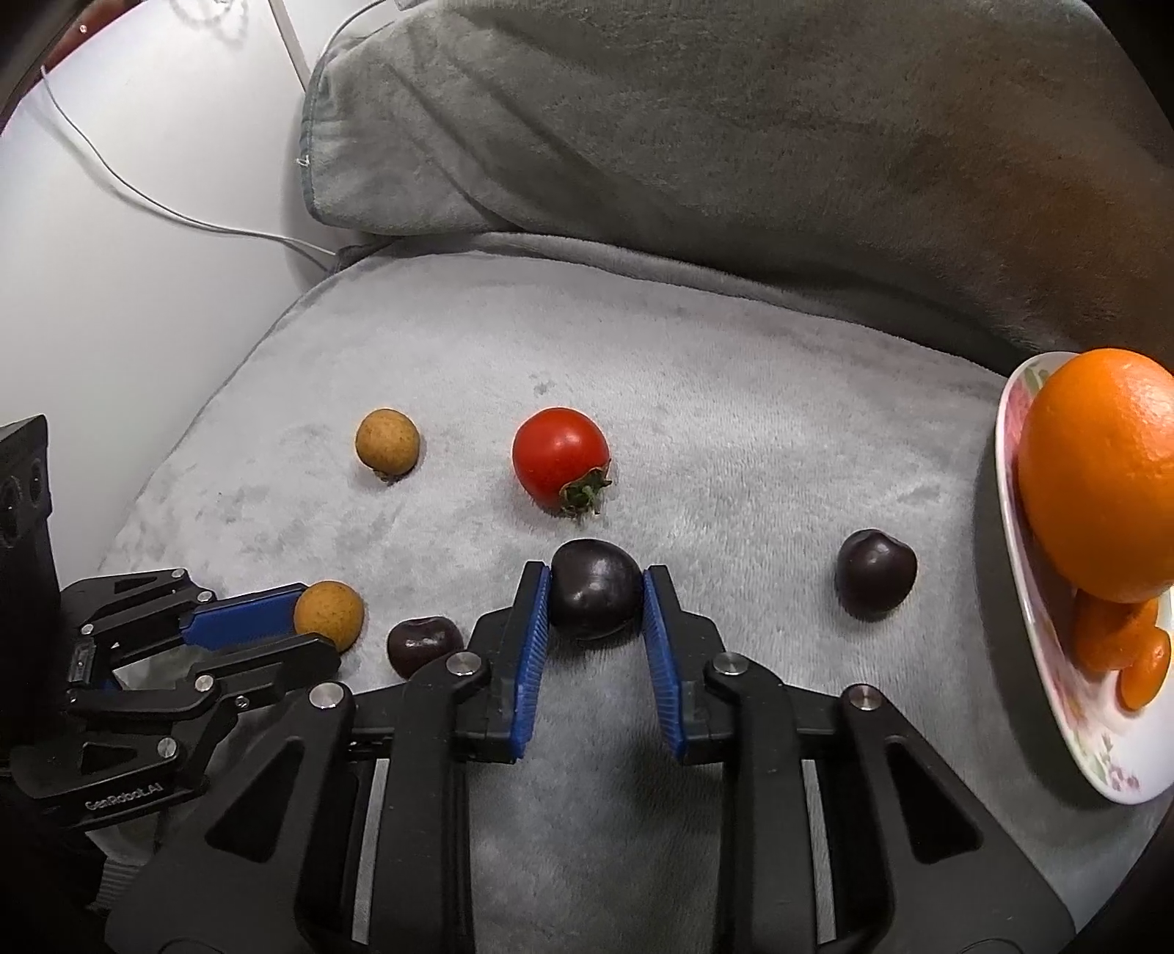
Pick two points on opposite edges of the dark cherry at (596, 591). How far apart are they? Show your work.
Physical span ~ 2.8 cm
Opposite edges: (596, 539), (596, 641)
Apparent span = 641 - 539 = 102 px
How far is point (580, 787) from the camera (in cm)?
9.8
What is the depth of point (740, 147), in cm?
14.3
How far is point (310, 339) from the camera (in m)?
0.280
